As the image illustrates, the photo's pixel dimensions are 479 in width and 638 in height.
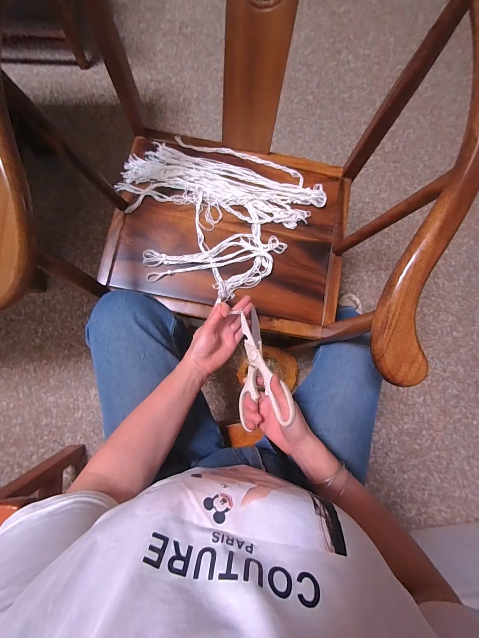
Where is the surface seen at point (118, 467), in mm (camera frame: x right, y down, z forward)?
(-149, 182, 337)

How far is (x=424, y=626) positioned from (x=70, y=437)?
108.5cm

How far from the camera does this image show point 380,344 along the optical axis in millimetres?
364

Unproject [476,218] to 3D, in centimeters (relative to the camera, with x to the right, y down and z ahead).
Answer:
(99.5, -42.0, 115.1)

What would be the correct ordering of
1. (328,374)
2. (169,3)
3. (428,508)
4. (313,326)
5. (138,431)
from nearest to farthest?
1. (138,431)
2. (328,374)
3. (313,326)
4. (428,508)
5. (169,3)

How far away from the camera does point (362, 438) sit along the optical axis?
491mm

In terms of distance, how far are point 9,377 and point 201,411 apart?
928 mm

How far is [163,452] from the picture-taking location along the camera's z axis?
38.1cm

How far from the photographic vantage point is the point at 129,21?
4.161ft

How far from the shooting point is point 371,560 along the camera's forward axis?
21.0cm

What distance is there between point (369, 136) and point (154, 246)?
1.608 ft

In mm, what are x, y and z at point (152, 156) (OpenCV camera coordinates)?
(-200, -373, 631)

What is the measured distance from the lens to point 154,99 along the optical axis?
3.957 ft

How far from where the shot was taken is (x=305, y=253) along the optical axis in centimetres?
62.6

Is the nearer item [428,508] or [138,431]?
[138,431]

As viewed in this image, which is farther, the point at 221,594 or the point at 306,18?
the point at 306,18

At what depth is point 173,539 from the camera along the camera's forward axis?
20.2cm

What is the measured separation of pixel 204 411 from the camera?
1.725 ft

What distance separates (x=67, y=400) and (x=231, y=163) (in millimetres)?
965

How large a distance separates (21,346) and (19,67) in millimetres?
1246

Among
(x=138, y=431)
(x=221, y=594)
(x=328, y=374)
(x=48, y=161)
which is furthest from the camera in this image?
(x=48, y=161)

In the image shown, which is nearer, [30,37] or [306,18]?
[30,37]

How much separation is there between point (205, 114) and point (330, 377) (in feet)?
4.02
